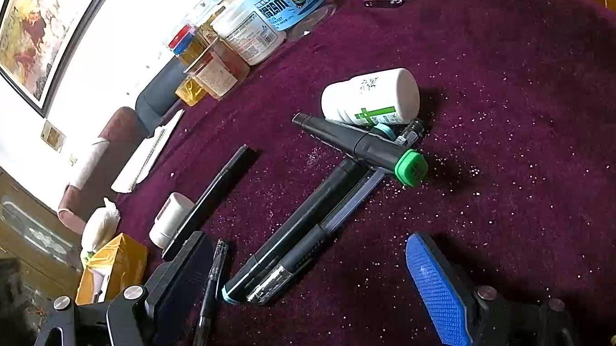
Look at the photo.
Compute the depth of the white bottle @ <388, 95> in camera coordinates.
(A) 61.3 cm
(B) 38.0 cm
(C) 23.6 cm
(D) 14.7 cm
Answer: (D)
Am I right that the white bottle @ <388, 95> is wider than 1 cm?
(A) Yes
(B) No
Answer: (A)
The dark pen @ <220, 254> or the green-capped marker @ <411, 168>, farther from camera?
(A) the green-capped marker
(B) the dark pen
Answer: (B)
